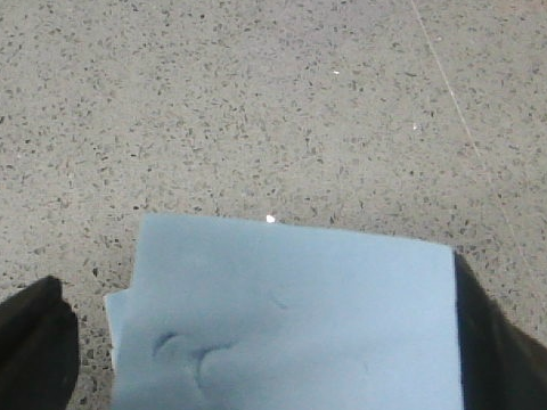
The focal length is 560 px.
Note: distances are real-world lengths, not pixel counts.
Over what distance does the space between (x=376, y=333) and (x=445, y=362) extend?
12 millimetres

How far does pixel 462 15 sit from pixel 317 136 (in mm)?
110

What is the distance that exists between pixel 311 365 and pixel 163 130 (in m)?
0.167

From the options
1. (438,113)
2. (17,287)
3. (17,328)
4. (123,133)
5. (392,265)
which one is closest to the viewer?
(17,328)

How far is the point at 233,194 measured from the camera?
232mm

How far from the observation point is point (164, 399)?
0.087 m

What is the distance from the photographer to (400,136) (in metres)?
0.255

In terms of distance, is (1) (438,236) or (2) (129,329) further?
(1) (438,236)

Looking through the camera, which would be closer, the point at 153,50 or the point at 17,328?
the point at 17,328

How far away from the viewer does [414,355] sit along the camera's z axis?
96 millimetres

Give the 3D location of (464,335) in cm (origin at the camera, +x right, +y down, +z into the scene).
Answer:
(3.2, 2.2, 9.6)

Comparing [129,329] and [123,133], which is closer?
[129,329]

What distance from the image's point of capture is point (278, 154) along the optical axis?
9.55 inches

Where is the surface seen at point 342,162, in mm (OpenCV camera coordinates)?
(30, -19, 246)

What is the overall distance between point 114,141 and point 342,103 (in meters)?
0.103

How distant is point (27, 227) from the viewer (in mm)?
215

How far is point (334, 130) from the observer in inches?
9.90

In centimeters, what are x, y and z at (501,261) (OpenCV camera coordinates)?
(9.6, 2.4, 23.7)

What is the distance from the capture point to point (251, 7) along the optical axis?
0.272 m

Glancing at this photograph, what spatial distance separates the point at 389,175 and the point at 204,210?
8.2cm

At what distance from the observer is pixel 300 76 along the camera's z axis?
0.854 feet

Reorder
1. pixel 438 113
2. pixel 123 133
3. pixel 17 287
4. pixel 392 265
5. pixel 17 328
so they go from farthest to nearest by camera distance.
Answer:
pixel 438 113, pixel 123 133, pixel 17 287, pixel 392 265, pixel 17 328

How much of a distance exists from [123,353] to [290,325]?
27mm
